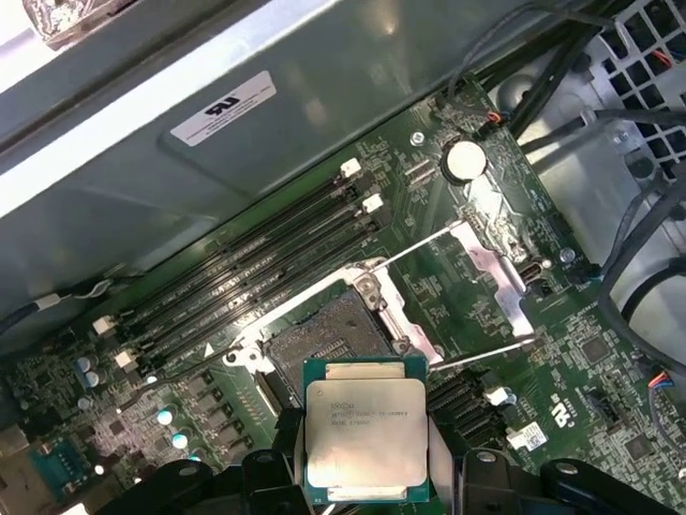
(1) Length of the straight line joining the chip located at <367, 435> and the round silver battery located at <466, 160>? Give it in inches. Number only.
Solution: 5.7
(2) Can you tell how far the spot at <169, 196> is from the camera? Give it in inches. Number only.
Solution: 6.0
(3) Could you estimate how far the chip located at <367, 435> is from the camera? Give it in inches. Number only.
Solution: 5.9
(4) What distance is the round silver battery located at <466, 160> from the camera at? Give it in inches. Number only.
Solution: 8.7
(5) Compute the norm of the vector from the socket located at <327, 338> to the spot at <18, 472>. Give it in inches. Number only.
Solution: 6.6
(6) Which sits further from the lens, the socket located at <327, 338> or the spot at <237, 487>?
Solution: socket located at <327, 338>
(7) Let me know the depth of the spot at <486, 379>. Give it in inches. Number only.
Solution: 8.3
